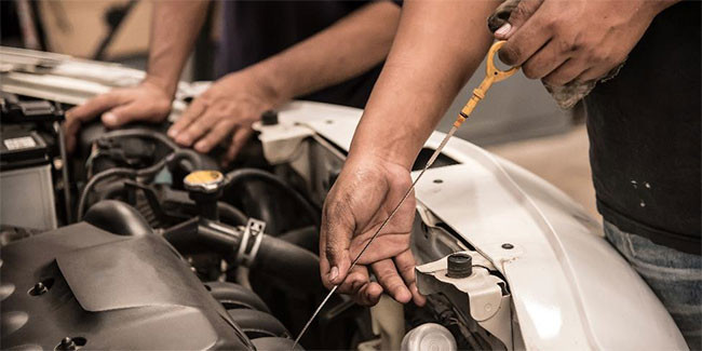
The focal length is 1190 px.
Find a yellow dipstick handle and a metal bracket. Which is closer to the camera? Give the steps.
Yellow dipstick handle: pixel (486, 82), depth ~ 119.4 cm
Metal bracket: pixel (475, 291), depth ~ 108.1 cm
Compare the depths: 108.1 < 119.4
Closer to the camera: metal bracket
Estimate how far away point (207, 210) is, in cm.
137.8
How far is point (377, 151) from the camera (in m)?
1.266
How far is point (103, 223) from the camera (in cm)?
127.4
